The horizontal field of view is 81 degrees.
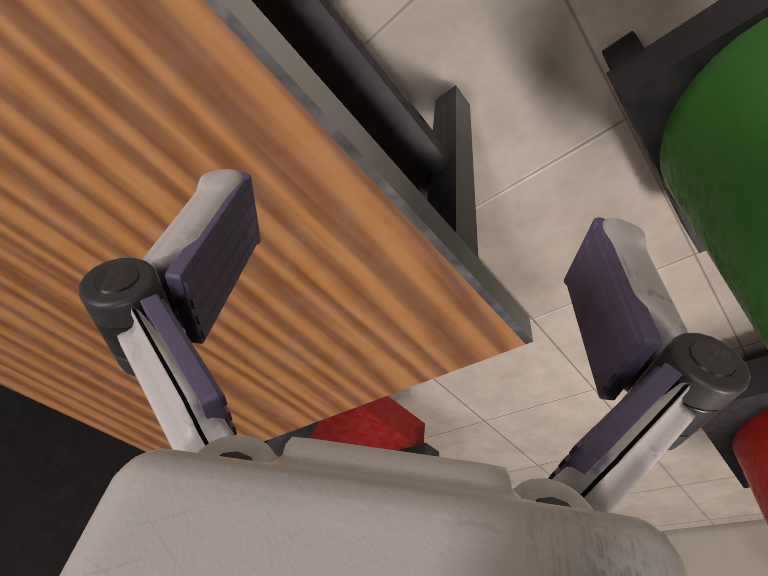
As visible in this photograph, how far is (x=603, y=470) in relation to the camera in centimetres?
7.6

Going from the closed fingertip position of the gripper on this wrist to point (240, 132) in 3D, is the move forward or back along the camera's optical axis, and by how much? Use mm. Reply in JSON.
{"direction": "forward", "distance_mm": 343}

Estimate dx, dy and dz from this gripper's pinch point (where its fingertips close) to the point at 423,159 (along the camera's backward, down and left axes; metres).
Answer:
(-0.810, -0.252, -0.074)

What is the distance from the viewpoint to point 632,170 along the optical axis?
1351 millimetres

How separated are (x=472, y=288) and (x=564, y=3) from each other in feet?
2.92

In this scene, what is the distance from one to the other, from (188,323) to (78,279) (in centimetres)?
70.5

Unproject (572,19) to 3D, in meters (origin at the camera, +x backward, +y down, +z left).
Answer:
(-1.098, -0.656, -0.461)

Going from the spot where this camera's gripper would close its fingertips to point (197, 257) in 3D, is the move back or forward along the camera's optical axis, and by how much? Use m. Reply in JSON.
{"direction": "back", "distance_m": 0.032}

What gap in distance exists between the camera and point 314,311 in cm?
66.8

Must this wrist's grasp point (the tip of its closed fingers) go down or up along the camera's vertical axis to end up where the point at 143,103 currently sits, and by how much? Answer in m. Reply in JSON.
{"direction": "up", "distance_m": 0.174}

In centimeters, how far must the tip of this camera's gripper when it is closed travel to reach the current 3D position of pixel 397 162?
85.9

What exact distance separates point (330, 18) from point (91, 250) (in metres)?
0.54

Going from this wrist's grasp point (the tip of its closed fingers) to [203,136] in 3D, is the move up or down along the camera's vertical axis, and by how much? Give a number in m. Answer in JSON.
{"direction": "up", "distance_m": 0.146}

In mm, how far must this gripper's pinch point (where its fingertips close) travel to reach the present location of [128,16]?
433

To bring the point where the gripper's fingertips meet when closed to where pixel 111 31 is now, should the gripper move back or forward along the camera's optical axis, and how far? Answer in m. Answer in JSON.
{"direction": "forward", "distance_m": 0.286}

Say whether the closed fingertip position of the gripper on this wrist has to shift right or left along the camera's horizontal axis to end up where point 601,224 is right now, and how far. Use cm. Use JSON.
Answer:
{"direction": "right", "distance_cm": 5.0}

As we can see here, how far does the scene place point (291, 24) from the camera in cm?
79.3

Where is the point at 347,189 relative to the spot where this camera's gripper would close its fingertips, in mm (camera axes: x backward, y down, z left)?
(-378, -94, 51)

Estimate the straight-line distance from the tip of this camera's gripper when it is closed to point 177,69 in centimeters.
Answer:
41.8

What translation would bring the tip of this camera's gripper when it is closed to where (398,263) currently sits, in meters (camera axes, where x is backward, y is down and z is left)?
(-0.448, -0.013, -0.009)
